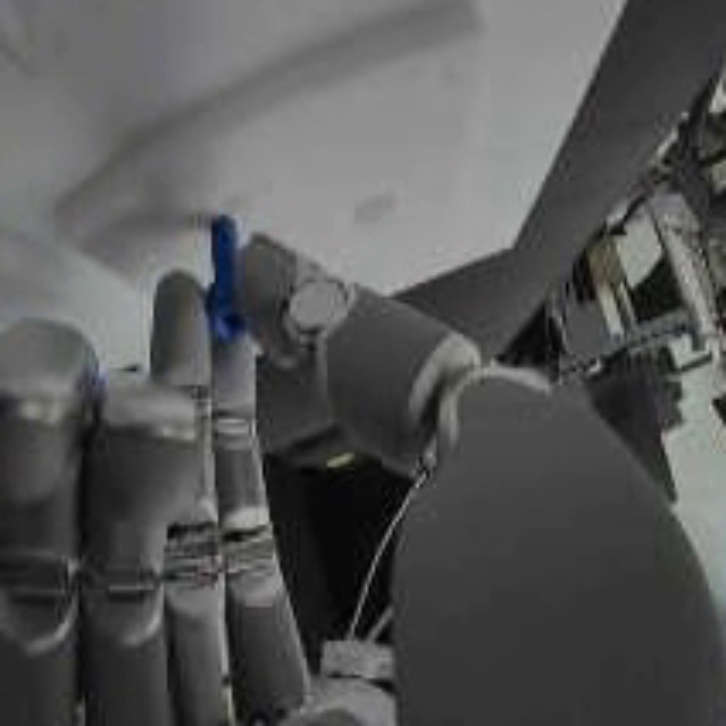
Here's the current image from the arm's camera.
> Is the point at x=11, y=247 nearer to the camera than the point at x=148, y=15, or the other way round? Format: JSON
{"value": "point at x=148, y=15"}
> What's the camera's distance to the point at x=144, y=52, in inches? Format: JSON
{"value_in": 3.2}
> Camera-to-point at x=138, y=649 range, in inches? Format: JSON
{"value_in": 2.8}
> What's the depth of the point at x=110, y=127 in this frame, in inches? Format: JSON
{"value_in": 3.6}
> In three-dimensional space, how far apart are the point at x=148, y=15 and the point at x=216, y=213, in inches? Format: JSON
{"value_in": 2.4}
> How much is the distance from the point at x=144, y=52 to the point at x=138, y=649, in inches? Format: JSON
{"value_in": 3.7}
